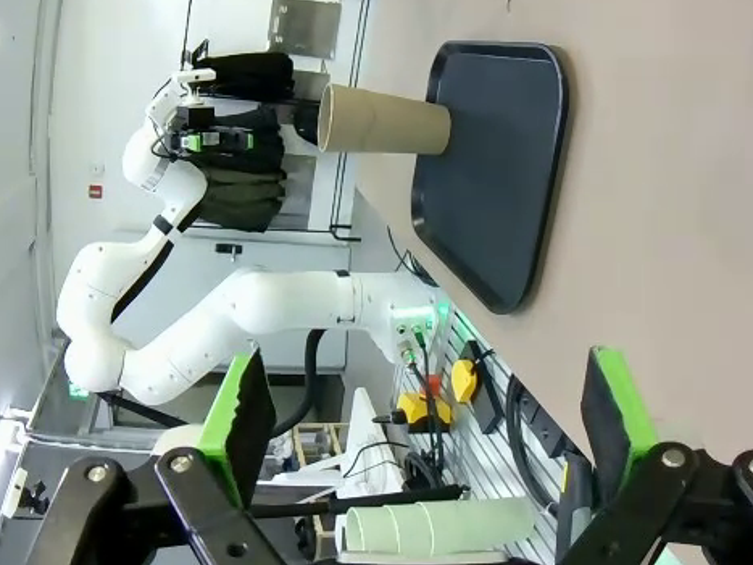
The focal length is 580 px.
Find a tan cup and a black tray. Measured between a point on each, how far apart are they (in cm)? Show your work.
Tan cup: pixel (361, 120), depth ≈ 68.4 cm
Black tray: pixel (479, 199), depth ≈ 65.0 cm
Gap in the image plane ≈ 16.4 cm
Depth gap = 68.4 − 65.0 = 3.4 cm
Distance = √(gap in the image plane² + depth gap²) = √(16.4² + 3.4²) = 16.7 cm
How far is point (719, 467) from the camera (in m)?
0.095
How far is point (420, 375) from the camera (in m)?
1.033
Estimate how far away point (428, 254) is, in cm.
78.7
